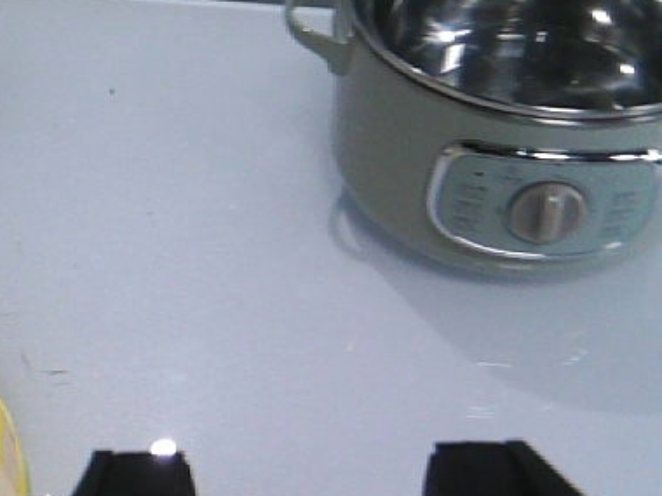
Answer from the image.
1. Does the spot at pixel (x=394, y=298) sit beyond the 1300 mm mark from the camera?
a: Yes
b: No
b
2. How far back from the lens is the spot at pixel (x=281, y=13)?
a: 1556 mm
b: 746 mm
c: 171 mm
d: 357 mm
b
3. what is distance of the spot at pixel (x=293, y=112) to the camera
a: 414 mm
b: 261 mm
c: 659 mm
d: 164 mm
c
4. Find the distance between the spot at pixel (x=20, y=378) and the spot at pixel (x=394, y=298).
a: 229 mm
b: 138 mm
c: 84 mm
a
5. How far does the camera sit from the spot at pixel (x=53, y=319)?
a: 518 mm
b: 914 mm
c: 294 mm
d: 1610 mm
a
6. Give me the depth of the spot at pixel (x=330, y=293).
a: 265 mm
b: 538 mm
b
